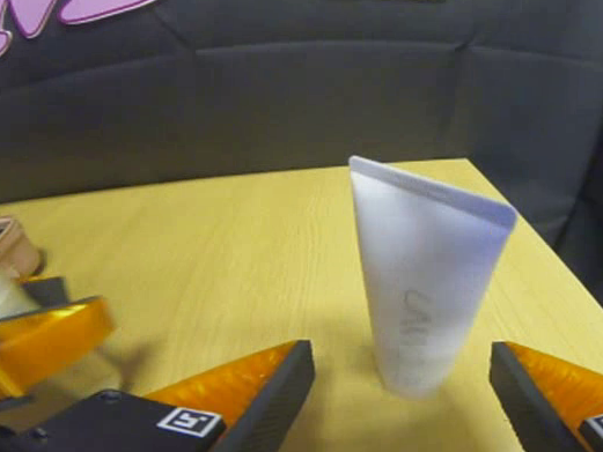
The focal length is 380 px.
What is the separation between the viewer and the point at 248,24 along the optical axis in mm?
357

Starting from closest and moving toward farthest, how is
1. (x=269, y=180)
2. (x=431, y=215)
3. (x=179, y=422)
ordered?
1. (x=179, y=422)
2. (x=431, y=215)
3. (x=269, y=180)

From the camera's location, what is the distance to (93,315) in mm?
187

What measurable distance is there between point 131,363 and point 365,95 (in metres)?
0.409

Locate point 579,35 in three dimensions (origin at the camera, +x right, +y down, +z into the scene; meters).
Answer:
(0.370, -0.316, 0.342)

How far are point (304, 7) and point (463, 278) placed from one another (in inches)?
15.02

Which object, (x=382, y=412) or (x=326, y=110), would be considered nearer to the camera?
(x=382, y=412)

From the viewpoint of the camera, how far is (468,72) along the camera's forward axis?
0.400 m

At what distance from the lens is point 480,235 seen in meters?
0.098

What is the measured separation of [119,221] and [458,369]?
427 millimetres

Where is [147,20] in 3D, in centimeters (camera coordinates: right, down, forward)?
(-20.0, -25.9, 33.9)

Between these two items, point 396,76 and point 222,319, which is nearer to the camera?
point 222,319

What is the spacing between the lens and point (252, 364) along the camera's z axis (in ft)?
0.433

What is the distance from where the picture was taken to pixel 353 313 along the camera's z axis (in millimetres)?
265

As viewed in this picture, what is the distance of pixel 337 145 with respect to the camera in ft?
1.558

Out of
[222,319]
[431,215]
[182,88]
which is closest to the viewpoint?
[431,215]

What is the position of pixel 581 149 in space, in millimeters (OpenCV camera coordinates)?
(460, -148, 472)

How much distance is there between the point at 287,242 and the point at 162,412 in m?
0.279

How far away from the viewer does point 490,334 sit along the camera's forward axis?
0.726ft

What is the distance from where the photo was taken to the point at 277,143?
471mm

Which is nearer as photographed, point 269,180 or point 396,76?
point 396,76

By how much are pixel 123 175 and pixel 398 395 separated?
479mm

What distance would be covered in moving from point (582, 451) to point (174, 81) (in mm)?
486
